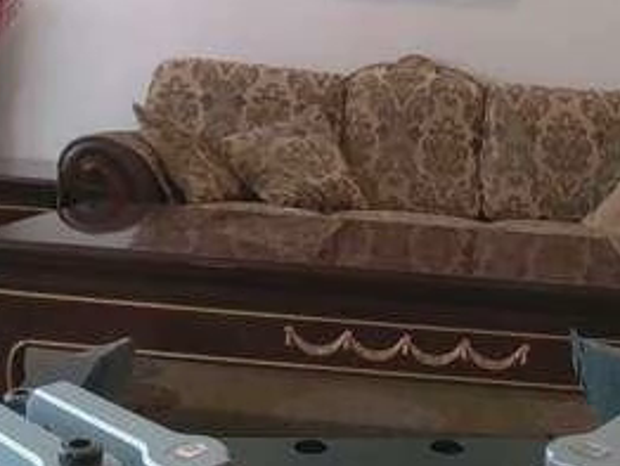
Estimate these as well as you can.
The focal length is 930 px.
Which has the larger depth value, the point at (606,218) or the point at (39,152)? The point at (39,152)
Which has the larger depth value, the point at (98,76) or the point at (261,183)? The point at (98,76)
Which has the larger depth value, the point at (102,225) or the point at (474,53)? The point at (474,53)
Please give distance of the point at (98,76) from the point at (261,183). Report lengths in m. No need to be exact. Approx. 1.0 m
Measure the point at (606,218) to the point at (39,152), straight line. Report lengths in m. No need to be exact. Approx. 2.3 m
